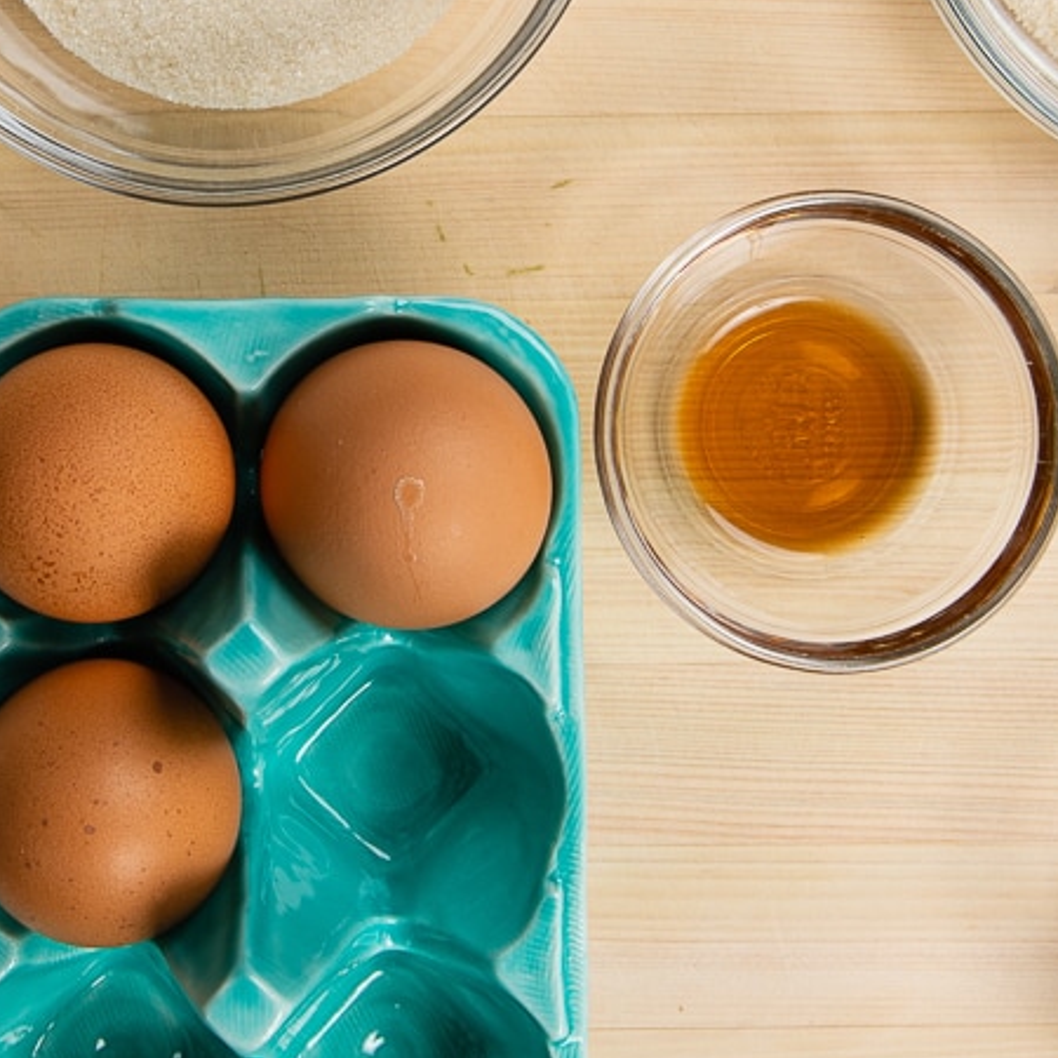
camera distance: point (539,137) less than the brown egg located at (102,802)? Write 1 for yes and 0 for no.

0

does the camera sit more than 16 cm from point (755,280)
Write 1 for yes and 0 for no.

1

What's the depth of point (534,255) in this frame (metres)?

Estimated at 0.361 m.

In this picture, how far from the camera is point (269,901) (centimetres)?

I'd estimate 33.2 cm.

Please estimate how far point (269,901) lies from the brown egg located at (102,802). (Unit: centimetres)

I get 4.2 cm.

